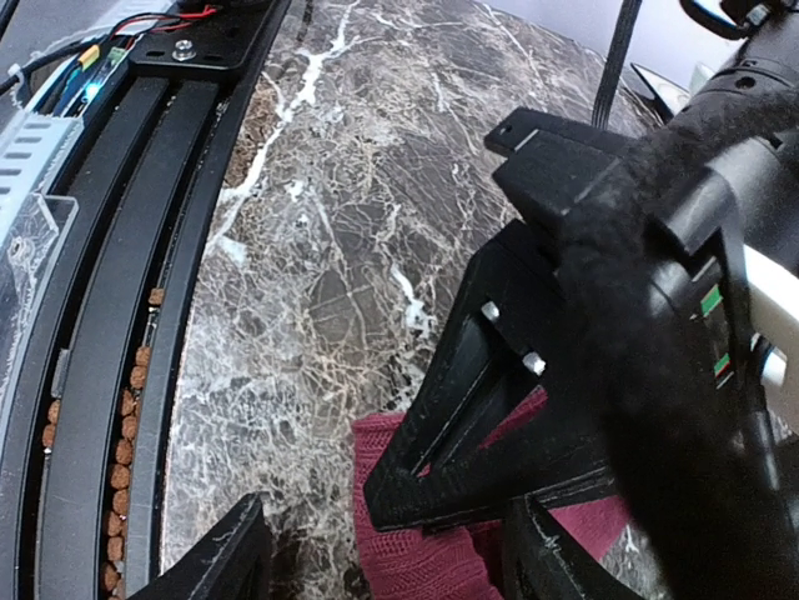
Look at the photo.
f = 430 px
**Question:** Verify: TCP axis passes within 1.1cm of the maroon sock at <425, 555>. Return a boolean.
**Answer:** False

